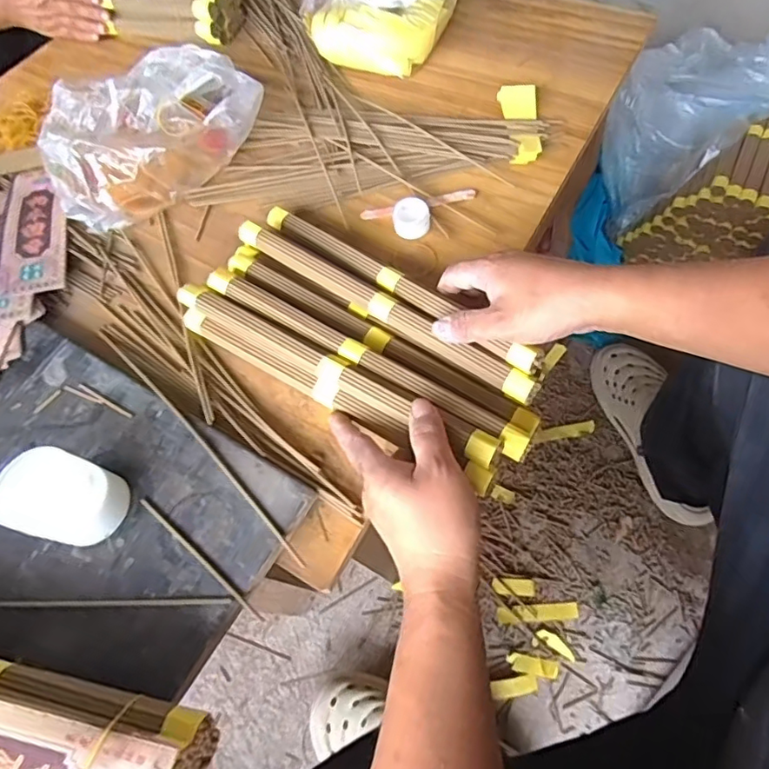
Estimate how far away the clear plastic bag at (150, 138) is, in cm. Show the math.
Edge pixels: (42, 167), (264, 93)
Actual span ≈ 26.0 cm
Apparent span = √((264 - 42)² + (167 - 93)²) = 234 px
Focal length ≈ 540 px
Depth = focal length × actual span / apparent span = 540 × 26.0 / 234 = 60.0 cm
